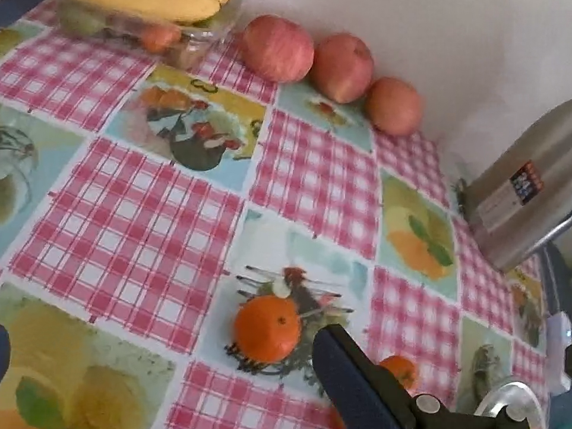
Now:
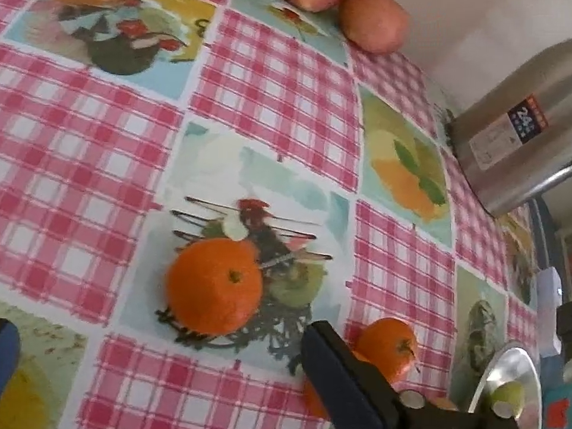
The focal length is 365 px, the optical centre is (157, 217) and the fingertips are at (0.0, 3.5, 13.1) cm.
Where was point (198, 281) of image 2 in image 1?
[257, 322]
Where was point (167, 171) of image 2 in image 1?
[233, 246]
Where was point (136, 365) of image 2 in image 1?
[210, 384]
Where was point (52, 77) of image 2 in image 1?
[145, 170]
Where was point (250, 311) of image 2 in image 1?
[291, 348]
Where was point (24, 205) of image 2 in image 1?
[131, 268]
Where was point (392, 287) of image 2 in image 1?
[401, 333]
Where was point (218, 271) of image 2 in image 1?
[270, 316]
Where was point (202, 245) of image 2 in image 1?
[259, 300]
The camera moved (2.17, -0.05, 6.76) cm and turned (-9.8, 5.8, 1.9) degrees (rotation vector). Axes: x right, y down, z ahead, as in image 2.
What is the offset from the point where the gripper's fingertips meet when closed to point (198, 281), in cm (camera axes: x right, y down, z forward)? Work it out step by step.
Match in image 1: (257, 322)
Lens distortion: too large to triangulate
Estimated depth ≈ 13.6 cm
Right of the camera = (x − centre x) × depth ÷ focal length = (198 − 157) × 13.6 ÷ 365 = 1.5 cm
Down from the camera = (y − centre y) × depth ÷ focal length = (281 − 217) × 13.6 ÷ 365 = 2.4 cm
Offset = (right, down, depth) − fingertips = (1.5, 2.4, 13.6) − (0.0, 3.5, 13.1) = (1.5, -1.1, 0.5) cm
Between the fingers? maybe
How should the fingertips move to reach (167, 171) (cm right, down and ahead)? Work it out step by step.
Match in image 1: (233, 246)
Lens distortion: small
With the camera's turn undone = (233, 246) rotated by (9.8, -5.8, -1.9) degrees = (195, 182)
Disparity in x = 195 − 167 = 28 px
Pixels from centre = 195 − 157 = 38 px
Depth = (focal length × move right − pixels from centre × move ahead) ÷ disparity = (365 × 2.17 − 38 × 6.76) ÷ 28 = (792.05 − 256.88) ÷ 28 = 535.17 ÷ 28 = 19.1 cm
Right of the camera = (x − centre x) × depth ÷ focal length = (167 − 157) × 19.1 ÷ 365 = 0.5 cm
Down from the camera = (y − centre y) × depth ÷ focal length = (171 − 217) × 19.1 ÷ 365 = -2.4 cm
Offset = (right, down, depth) − fingertips = (0.5, -2.4, 19.1) − (0.0, 3.5, 13.1) = (0.5, -5.9, 6.0) cm
Between the fingers? no
